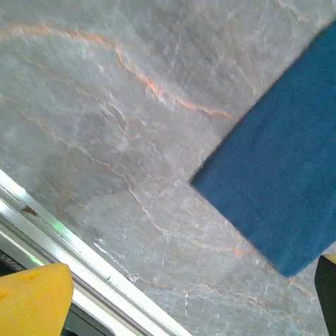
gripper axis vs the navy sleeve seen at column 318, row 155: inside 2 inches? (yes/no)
No
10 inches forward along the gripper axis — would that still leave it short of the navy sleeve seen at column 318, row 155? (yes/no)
No
